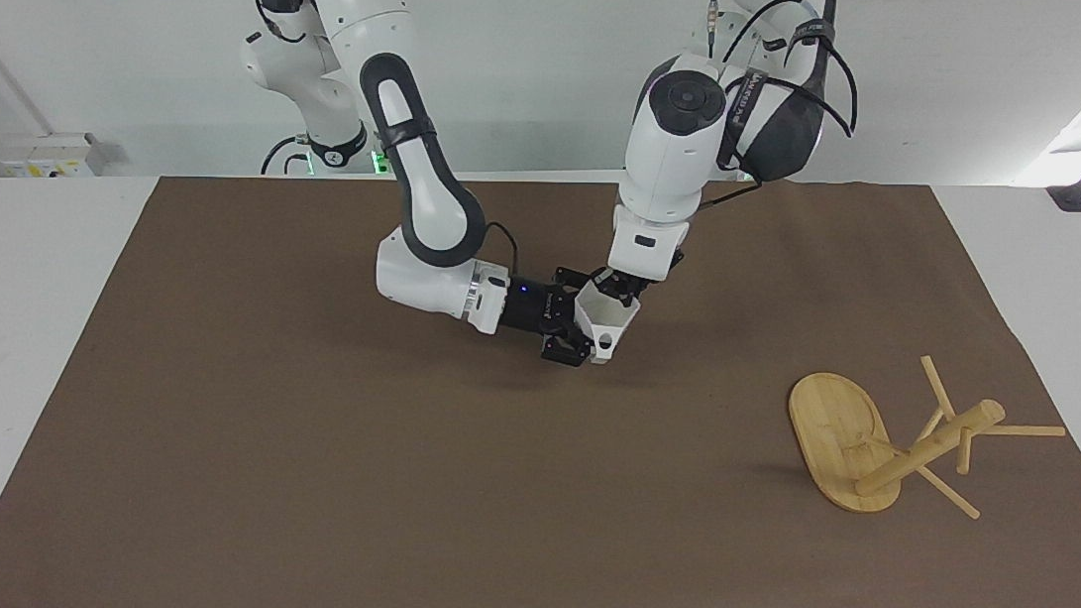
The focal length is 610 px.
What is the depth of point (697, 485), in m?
0.887
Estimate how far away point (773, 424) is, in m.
0.943
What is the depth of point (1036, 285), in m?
1.125
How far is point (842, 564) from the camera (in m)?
0.824
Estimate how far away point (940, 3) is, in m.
1.614
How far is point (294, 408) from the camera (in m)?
0.944
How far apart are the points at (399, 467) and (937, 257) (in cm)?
104.6
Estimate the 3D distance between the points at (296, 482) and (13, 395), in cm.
48.5
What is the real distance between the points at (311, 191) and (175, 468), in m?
0.574
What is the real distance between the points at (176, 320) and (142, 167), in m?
1.201
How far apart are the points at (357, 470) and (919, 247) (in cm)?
109.5
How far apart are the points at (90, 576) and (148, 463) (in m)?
0.154
